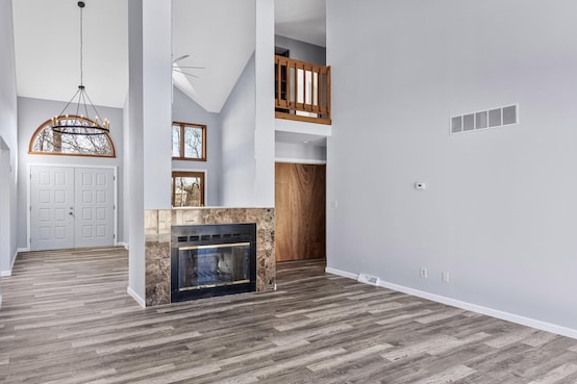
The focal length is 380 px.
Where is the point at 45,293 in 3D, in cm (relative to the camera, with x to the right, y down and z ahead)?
(-334, 140, 508)

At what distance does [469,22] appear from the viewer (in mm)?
4552

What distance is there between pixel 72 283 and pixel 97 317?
78.8 inches

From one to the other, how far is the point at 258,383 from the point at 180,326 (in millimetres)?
1494

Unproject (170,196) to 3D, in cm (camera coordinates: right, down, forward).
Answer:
(-150, 5, 474)

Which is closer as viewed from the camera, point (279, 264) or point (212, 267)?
point (212, 267)

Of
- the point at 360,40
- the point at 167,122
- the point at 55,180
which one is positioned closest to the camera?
the point at 167,122

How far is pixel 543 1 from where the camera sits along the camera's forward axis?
3.90 meters

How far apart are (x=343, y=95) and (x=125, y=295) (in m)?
4.54

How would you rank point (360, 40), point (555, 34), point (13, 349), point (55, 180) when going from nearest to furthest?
point (13, 349) → point (555, 34) → point (360, 40) → point (55, 180)

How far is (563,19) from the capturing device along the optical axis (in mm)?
3749

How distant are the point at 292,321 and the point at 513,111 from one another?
10.7ft

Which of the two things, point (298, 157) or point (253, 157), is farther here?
point (298, 157)

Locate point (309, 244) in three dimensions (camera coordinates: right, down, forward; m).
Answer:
(0.44, 1.10, 7.92)

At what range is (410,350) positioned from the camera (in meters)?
3.28

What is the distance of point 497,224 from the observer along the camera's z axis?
4.23 m

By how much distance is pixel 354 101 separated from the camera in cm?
614

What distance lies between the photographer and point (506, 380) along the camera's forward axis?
109 inches

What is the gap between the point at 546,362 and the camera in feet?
10.1

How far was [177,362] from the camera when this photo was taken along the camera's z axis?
2.99 metres

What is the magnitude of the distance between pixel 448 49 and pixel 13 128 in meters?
7.79

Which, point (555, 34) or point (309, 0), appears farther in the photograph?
point (309, 0)

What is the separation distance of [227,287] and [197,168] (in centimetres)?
168
